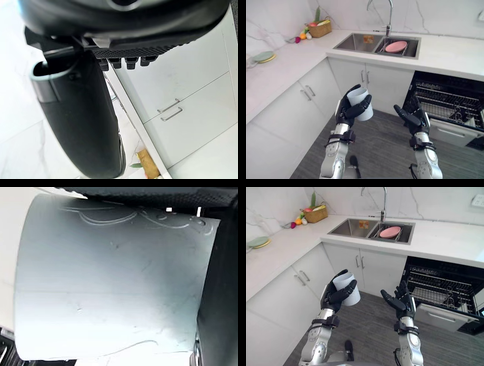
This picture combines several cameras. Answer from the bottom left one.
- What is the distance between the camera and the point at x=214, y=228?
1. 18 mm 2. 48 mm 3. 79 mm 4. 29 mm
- 3. 79 mm
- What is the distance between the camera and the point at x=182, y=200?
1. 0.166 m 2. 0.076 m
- 2. 0.076 m
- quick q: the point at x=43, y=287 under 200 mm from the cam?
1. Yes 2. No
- 1. Yes
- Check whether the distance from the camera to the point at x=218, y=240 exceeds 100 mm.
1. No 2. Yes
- 1. No
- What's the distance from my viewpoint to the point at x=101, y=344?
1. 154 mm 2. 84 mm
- 2. 84 mm
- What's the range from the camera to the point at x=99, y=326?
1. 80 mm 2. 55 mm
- 1. 80 mm
